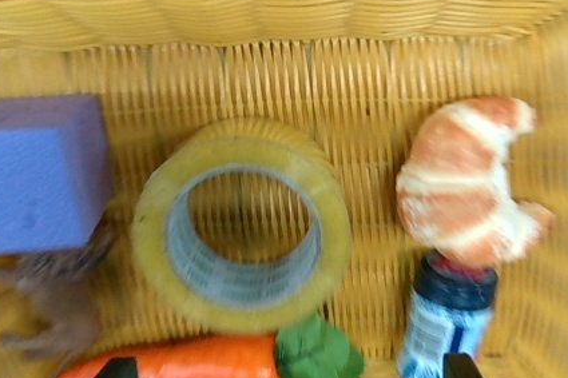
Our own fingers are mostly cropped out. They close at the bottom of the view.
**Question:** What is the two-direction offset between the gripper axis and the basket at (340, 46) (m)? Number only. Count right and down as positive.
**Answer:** 0.020, -0.116

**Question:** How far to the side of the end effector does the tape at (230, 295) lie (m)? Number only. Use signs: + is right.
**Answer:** -0.042

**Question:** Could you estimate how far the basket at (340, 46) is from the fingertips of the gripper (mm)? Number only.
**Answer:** 180

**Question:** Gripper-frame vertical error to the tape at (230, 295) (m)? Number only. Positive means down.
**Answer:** 0.022

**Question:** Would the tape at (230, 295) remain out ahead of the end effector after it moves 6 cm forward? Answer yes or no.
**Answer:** Yes

